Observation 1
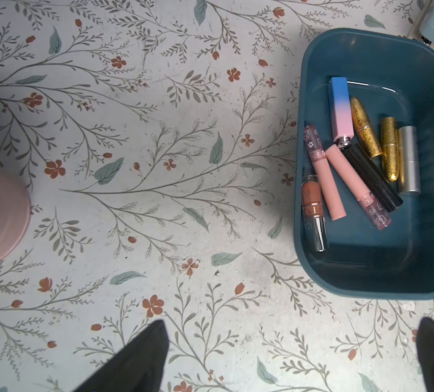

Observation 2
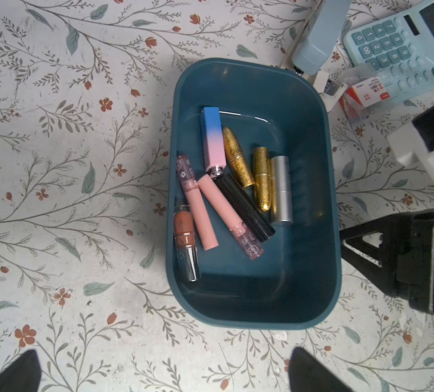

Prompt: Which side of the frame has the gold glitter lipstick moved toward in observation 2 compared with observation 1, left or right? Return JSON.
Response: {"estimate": "left"}

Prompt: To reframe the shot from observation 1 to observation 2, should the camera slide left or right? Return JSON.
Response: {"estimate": "right"}

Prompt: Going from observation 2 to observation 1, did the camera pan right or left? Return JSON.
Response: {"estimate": "left"}

